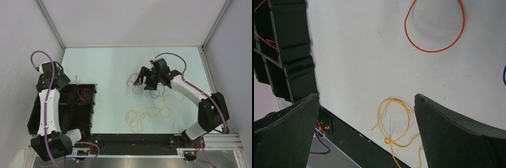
Operator: The black divided tray at x=288, y=20 on the left side of the tool?
Robot: yep
Operator: How far does the camera sit from the black divided tray at x=288, y=20? (in centimetres)
Robot: roughly 36.6 cm
